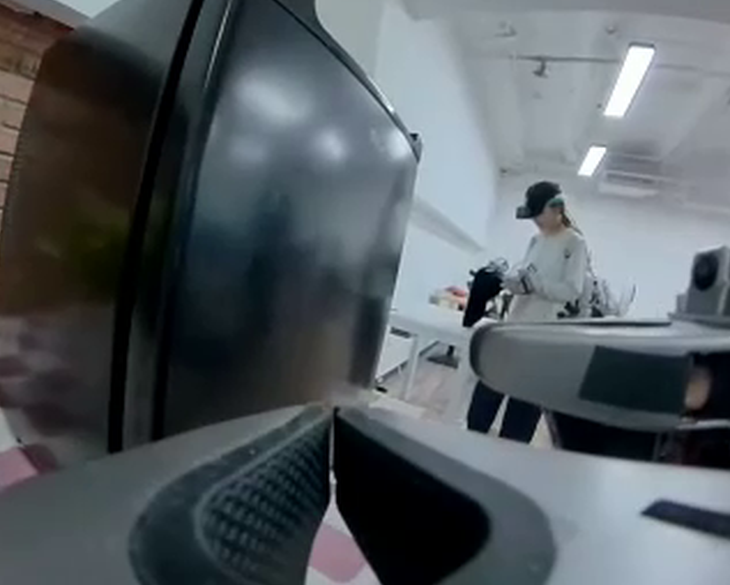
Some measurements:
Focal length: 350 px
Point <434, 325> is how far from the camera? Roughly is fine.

about 1.85 m

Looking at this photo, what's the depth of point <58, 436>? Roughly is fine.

about 0.23 m

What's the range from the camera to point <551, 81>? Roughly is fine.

about 2.97 m

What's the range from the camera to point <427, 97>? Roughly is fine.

about 2.20 m

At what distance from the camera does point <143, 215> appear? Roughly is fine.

about 0.17 m

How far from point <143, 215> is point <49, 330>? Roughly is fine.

about 0.16 m

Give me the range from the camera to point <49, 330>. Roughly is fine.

about 0.22 m

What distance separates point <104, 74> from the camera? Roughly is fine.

about 0.19 m

